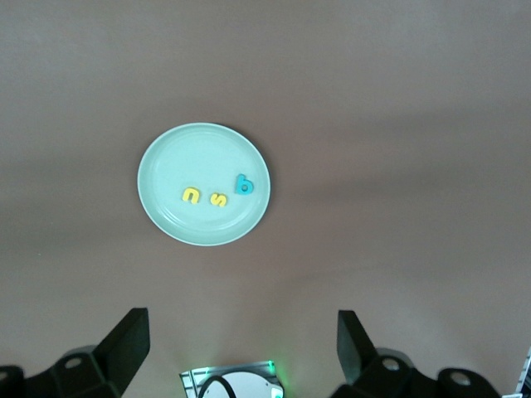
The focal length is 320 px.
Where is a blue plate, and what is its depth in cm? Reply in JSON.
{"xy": [205, 184], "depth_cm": 50.5}
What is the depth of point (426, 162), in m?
0.513
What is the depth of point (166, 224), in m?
0.514
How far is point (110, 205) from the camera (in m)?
0.514
